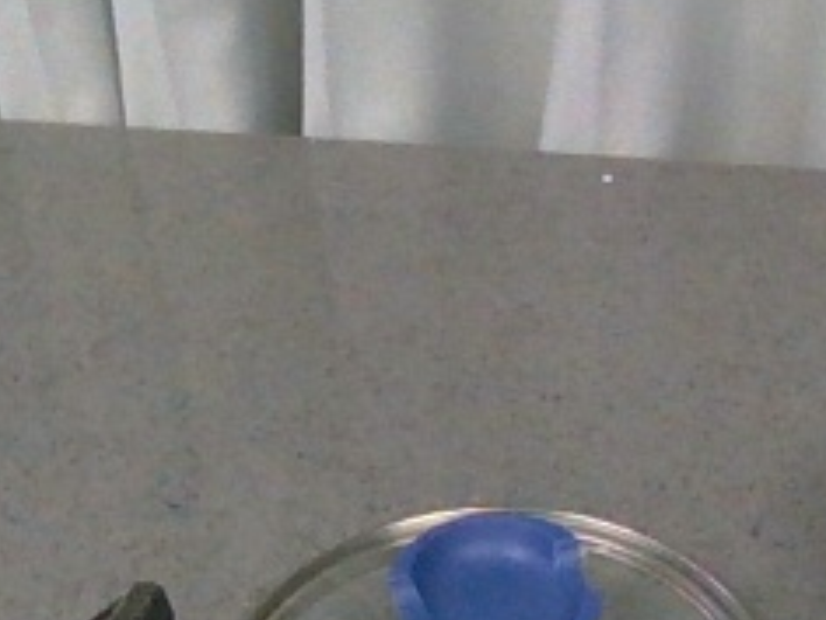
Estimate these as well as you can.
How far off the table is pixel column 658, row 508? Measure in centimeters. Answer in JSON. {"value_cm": 0.0}
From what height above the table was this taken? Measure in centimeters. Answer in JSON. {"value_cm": 31.0}
